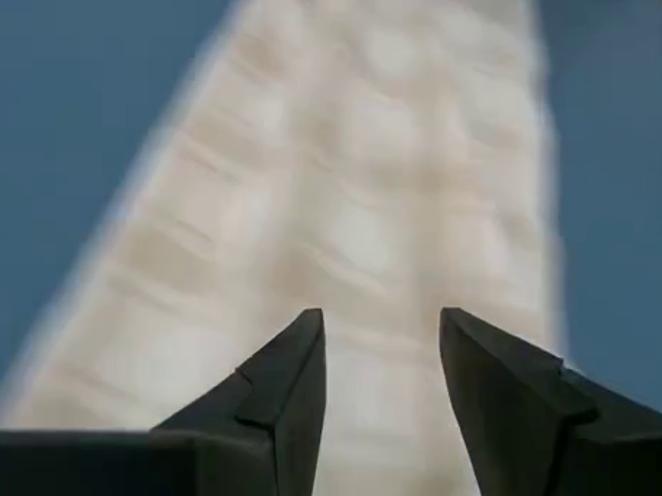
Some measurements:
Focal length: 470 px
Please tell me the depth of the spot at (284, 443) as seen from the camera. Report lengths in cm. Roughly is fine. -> 6 cm
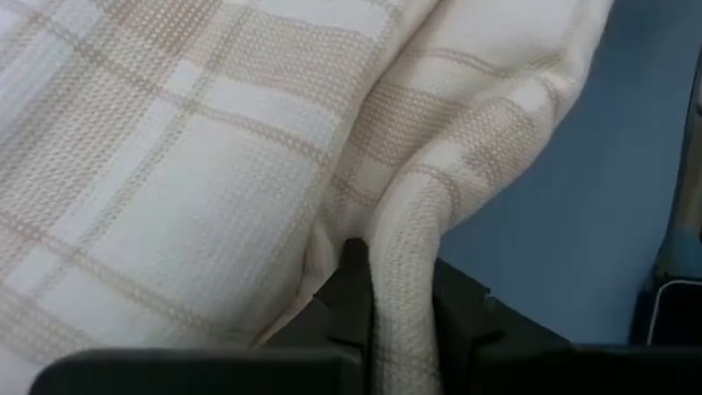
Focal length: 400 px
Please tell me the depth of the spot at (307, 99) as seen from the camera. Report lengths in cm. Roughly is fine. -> 10 cm
